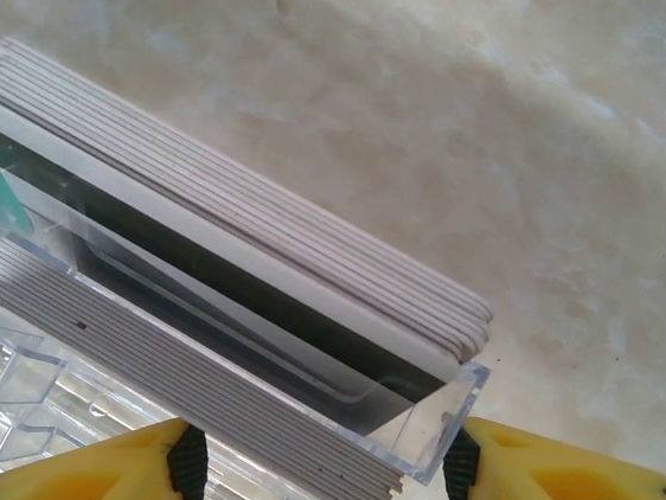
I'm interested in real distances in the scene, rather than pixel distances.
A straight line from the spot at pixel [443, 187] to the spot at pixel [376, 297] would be 5.3 inches long.
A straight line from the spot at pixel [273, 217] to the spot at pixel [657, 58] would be 8.3 inches long.
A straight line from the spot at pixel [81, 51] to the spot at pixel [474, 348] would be 8.2 inches long.
